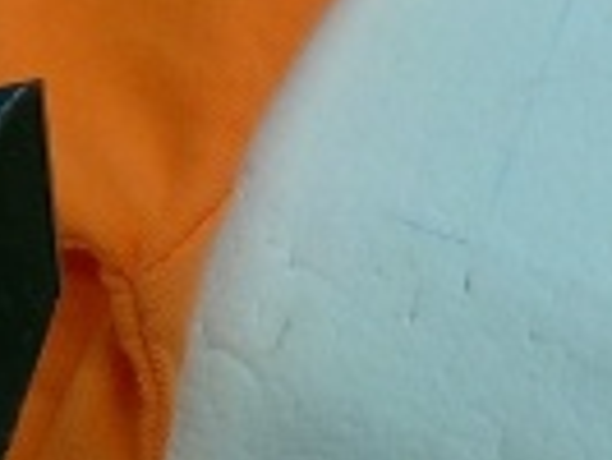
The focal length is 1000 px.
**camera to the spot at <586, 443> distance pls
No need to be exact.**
About 15 cm.

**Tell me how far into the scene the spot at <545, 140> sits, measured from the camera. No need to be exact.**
About 18 cm.

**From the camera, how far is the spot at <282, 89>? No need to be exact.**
About 18 cm.

